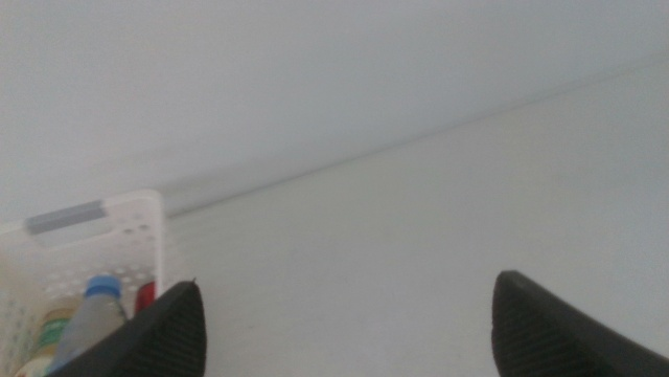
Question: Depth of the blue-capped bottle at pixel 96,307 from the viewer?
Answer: The blue-capped bottle at pixel 96,307 sits about 17.4 inches away.

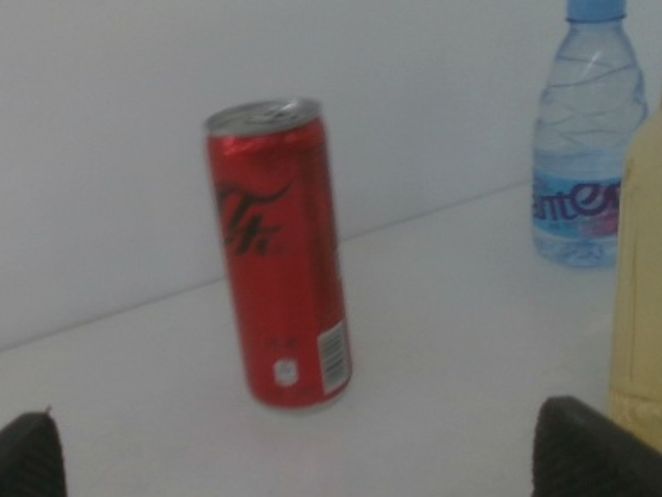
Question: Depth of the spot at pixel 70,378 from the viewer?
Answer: The spot at pixel 70,378 sits about 17.6 inches away.

